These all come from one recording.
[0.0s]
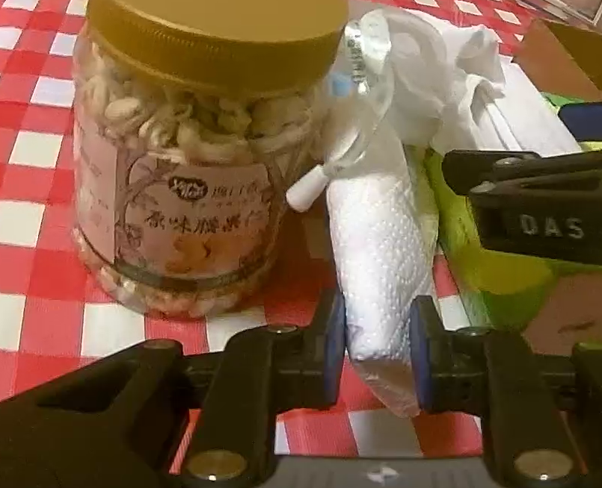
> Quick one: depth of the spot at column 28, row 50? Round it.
33 cm
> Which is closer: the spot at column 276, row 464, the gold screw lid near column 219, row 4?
the spot at column 276, row 464
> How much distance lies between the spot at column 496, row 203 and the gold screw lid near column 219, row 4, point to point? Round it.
10 cm
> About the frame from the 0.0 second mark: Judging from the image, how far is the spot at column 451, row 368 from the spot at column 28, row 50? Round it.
35 cm
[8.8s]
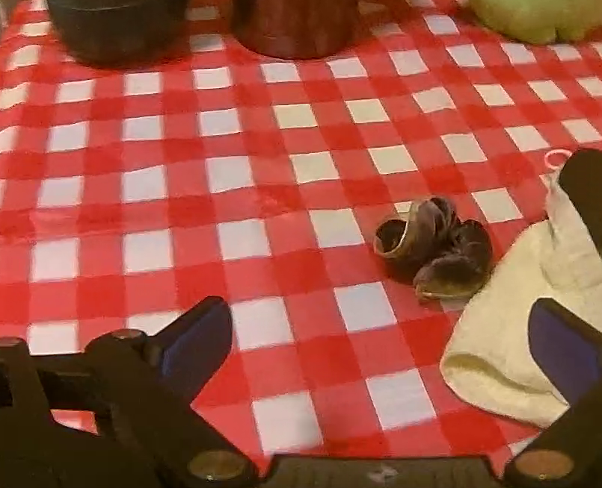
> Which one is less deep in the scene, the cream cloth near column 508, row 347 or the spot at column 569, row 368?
the spot at column 569, row 368
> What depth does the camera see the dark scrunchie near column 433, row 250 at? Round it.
28 cm
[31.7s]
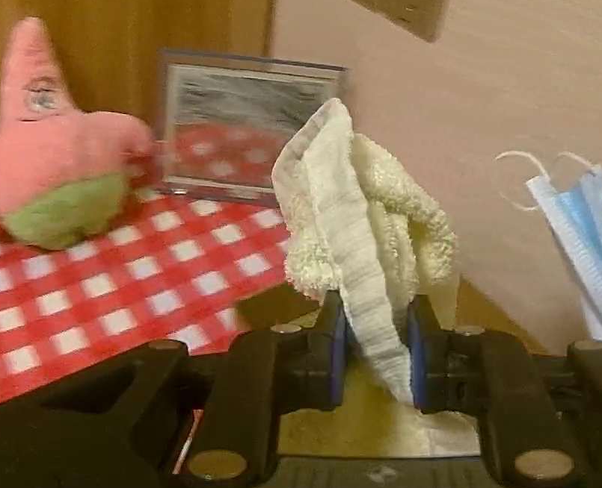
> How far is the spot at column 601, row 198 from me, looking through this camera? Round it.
23 cm
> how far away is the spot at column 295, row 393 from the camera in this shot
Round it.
10 cm
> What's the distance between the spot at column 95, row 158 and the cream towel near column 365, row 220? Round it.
50 cm
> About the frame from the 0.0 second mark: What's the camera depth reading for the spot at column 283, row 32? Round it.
16 cm
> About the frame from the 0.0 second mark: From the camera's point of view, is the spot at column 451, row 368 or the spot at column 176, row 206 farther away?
the spot at column 176, row 206
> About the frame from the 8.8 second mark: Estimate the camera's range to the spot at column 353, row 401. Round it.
25 cm
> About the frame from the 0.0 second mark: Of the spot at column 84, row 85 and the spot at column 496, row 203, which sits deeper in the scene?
the spot at column 84, row 85
